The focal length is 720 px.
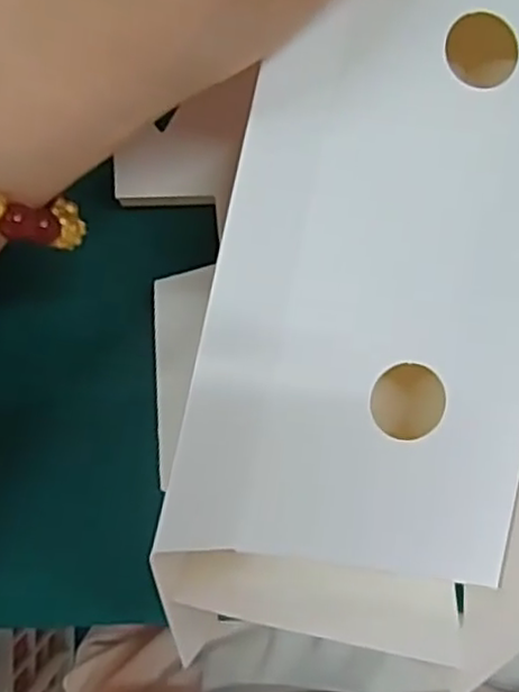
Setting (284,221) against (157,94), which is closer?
(157,94)

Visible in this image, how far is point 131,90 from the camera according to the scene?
0.151 m

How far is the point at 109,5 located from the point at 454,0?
91 millimetres

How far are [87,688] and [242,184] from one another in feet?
1.062

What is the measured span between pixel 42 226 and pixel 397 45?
97 mm

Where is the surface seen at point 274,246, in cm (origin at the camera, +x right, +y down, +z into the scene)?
(0.4, -2.6, 18.2)

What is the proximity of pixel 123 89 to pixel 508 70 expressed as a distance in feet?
0.329

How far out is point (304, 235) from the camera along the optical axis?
183mm

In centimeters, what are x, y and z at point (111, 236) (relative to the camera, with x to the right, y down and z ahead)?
(-4.6, -3.6, 23.6)

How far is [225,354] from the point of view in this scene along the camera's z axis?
183mm

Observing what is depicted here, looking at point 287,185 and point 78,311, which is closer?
point 287,185

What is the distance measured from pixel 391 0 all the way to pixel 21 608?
23.1 centimetres

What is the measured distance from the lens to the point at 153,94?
15.6 cm

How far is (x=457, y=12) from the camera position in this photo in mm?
177

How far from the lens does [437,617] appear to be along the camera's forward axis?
199mm

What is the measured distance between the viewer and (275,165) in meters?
0.178

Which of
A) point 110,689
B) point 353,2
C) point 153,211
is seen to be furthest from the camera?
point 110,689

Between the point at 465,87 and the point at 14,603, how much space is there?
0.225m

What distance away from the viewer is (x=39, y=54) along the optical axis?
0.467 feet

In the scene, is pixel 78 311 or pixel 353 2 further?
pixel 78 311

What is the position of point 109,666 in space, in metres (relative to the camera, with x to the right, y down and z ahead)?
(-0.073, 0.160, 0.398)

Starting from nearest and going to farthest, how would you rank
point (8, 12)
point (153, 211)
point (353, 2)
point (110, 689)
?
point (8, 12) < point (353, 2) < point (153, 211) < point (110, 689)

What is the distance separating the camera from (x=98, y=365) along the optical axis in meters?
0.244
